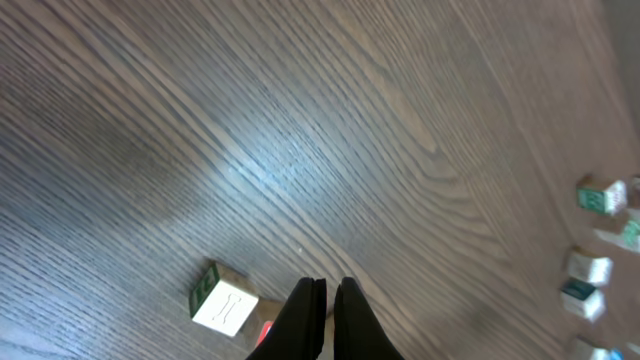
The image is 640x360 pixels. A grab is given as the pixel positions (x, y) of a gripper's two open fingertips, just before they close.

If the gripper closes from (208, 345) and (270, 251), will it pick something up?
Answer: Yes

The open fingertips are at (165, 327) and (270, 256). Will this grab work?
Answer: Yes

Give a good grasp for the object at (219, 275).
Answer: [[213, 340], [230, 239]]

